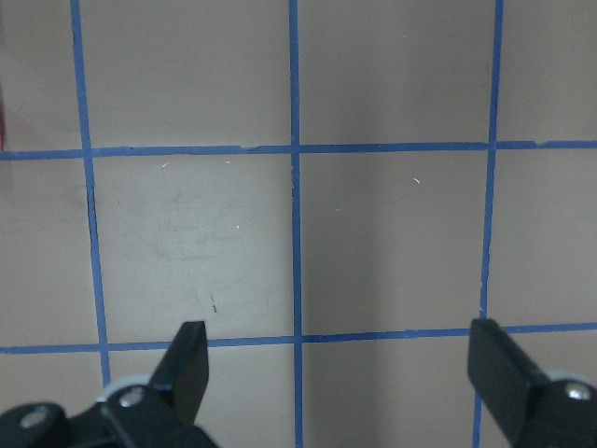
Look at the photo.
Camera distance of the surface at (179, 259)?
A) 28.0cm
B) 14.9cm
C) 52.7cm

C) 52.7cm

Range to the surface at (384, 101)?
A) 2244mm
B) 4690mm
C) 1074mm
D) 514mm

D) 514mm

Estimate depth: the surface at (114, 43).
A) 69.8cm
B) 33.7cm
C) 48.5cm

C) 48.5cm

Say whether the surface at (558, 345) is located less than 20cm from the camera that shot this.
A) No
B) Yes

A) No

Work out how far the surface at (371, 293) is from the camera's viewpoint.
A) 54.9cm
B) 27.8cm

A) 54.9cm

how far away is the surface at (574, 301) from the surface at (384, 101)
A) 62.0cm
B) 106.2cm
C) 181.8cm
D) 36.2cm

D) 36.2cm

